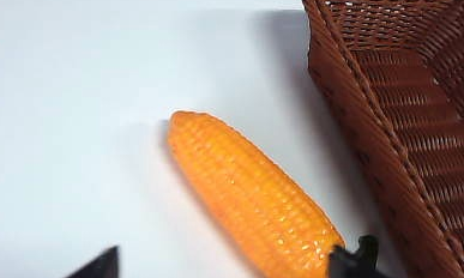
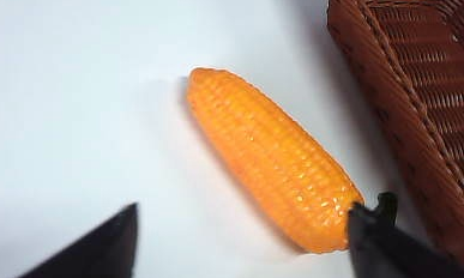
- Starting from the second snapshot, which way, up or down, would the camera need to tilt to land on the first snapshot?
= up
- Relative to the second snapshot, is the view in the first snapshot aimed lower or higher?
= higher
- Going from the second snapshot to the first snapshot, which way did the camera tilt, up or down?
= up
